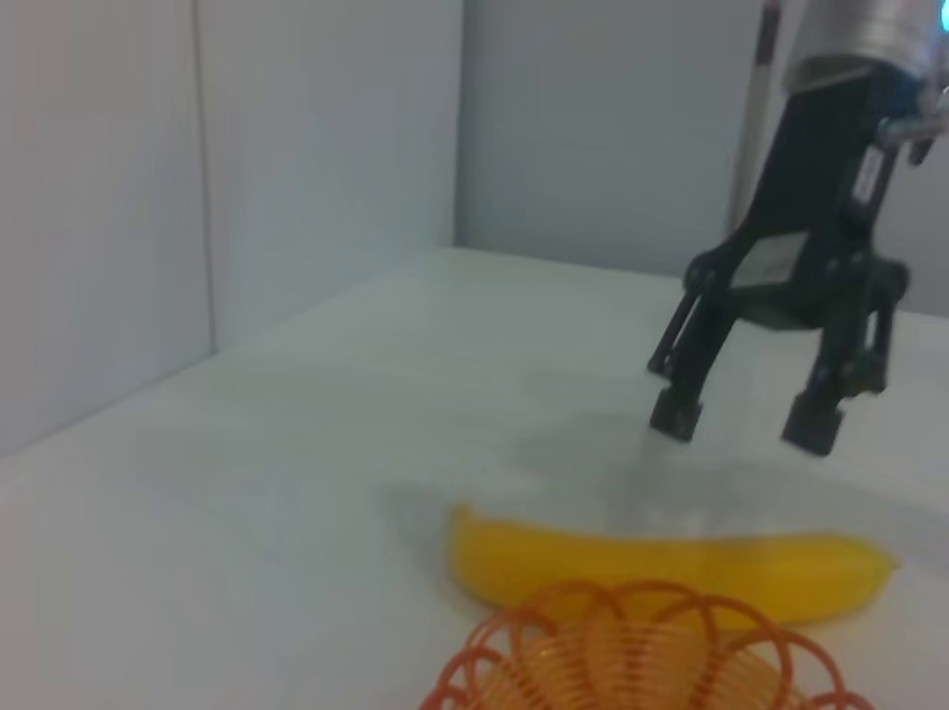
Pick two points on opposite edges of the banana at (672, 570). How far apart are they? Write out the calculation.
Actual size ≈ 17.5 cm
Opposite edges: (453, 554), (881, 586)
Size in pixels = √((881 - 453)² + (586 - 554)²) = 429 px
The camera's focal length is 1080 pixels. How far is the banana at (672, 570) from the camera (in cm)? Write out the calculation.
Depth = focal length · actual size / size in pixels = 1080 · 17.5 / 429 = 44.1 cm
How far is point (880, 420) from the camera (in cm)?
64.0
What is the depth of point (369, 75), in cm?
81.3
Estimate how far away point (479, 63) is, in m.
0.944
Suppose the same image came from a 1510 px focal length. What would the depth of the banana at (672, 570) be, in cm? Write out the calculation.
Depth = focal length · actual size / size in pixels = 1510 · 17.5 / 429 = 61.6 cm
